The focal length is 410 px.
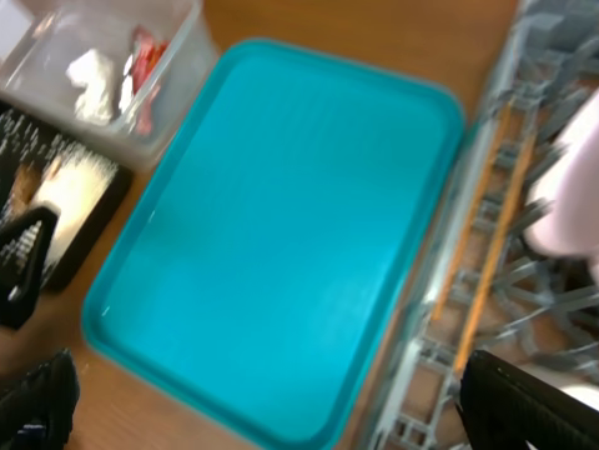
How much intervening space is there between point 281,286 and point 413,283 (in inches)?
5.16

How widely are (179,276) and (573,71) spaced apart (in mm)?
459

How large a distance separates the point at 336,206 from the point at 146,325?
24.3cm

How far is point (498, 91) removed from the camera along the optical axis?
1.152 feet

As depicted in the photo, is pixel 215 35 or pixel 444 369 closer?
pixel 444 369

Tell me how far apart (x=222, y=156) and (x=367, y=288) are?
22.5cm

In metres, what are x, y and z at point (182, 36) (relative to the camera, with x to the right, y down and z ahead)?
(-0.122, -0.196, 0.412)

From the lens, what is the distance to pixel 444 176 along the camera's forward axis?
1.398ft

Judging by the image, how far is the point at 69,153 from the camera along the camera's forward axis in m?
0.503

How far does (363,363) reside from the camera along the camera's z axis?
384 millimetres

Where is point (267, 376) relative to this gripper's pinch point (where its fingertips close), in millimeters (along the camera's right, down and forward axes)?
(-24, 115, 304)

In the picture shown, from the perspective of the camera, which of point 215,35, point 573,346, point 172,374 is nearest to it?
point 573,346

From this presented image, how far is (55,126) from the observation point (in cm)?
51.7

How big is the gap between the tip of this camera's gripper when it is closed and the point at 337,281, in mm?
326

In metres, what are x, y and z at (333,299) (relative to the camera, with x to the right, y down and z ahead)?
(0.034, 0.075, 0.412)

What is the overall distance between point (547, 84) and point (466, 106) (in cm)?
7.6

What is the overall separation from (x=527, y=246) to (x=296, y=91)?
0.299 meters

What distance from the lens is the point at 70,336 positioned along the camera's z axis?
1.426 ft

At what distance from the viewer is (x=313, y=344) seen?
15.80 inches

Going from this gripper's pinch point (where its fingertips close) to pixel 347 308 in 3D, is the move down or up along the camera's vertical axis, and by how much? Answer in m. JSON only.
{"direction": "down", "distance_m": 0.048}

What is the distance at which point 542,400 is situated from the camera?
73 mm

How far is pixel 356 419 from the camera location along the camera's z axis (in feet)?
1.239

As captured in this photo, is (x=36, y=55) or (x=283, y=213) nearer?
(x=283, y=213)

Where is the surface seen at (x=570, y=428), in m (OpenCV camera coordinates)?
(0.042, 0.031, 0.066)

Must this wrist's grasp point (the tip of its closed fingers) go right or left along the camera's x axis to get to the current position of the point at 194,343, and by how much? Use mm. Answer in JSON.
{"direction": "left", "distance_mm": 103}

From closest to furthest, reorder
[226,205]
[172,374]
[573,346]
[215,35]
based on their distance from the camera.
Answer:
[573,346] → [172,374] → [226,205] → [215,35]
